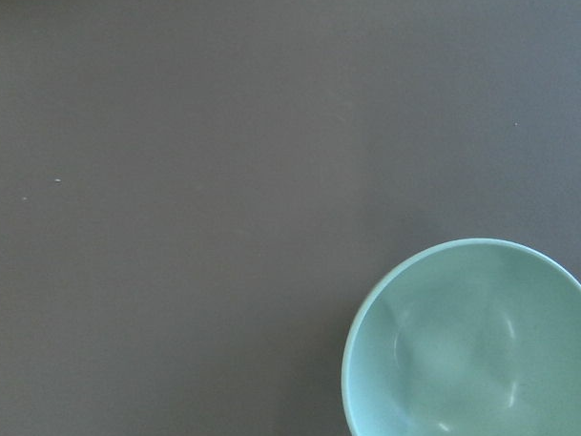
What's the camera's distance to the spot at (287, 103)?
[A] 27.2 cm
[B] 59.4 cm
A
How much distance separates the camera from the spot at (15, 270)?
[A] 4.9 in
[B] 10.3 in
B
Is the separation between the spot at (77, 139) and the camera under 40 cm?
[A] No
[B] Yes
B
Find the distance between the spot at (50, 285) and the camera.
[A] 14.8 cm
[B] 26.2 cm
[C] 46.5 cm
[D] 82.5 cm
B
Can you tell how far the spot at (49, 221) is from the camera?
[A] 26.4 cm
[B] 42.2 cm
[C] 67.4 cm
A
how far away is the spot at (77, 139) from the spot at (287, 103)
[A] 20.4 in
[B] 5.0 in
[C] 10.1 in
B
